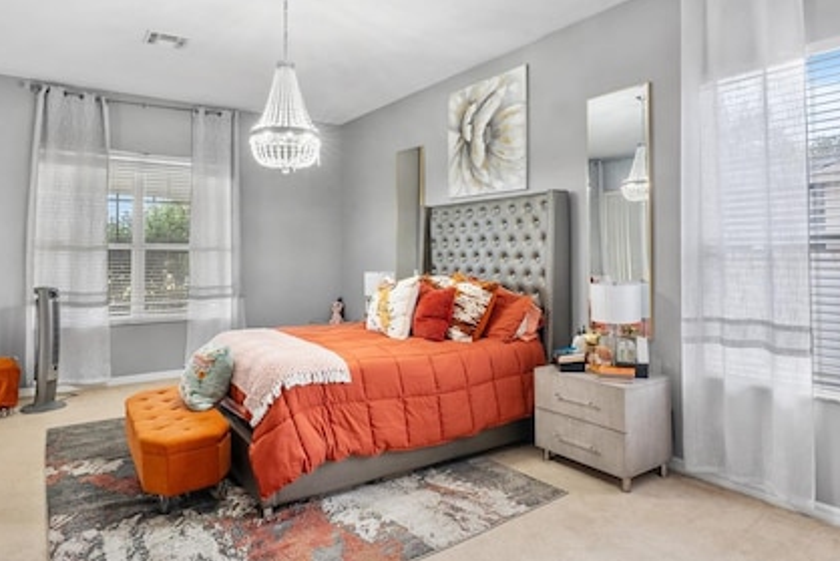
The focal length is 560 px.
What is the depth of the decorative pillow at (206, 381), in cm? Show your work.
Edges: (207, 344), (207, 410)
Physical span ≈ 35.3 cm
Apparent span = 410 − 344 = 66 px
Distance from the camera = focal length × physical span / apparent span = 560 × 35.3 / 66 = 299.5 cm
